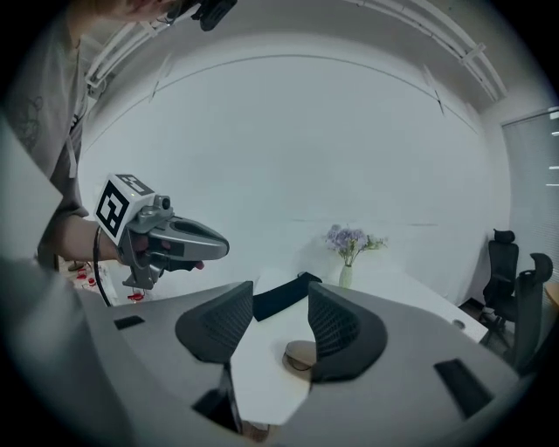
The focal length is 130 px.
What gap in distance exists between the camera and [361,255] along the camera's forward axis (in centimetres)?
63.2

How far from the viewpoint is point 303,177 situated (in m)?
0.598

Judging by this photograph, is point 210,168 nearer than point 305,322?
No

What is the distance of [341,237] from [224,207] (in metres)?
0.551

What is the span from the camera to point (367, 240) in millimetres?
409

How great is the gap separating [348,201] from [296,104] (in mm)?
569

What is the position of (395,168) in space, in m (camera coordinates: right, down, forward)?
(0.635, -0.290, 0.565)

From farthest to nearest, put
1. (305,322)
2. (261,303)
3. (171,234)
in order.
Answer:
(261,303) > (305,322) > (171,234)

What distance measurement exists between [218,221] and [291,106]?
2.310 feet

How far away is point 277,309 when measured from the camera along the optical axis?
41.8cm

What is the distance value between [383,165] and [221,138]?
0.861 meters

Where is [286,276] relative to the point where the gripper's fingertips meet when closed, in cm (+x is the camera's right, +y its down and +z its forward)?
(4.0, 23.4, 55.0)

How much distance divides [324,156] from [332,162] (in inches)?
1.89

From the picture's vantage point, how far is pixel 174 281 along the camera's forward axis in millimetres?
725

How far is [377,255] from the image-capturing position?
62.9 cm

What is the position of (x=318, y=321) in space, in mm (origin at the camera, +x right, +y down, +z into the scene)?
(26, 69, 75)

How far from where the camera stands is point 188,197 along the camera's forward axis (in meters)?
0.627

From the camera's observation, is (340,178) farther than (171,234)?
Yes

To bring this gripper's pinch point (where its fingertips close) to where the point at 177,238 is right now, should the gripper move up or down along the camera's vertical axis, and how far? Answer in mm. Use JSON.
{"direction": "up", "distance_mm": 31}

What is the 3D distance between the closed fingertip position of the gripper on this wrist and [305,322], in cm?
39.7

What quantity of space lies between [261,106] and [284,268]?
0.852m

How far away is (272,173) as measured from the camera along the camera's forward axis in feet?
1.965

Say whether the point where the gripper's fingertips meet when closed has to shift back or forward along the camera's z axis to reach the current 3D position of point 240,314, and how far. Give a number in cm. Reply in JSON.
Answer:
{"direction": "back", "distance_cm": 2.6}

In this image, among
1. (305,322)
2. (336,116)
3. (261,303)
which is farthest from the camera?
(336,116)

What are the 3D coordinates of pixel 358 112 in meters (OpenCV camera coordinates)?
(0.426, -0.597, 0.534)

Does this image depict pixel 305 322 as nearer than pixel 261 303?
Yes

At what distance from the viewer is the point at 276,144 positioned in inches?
22.83
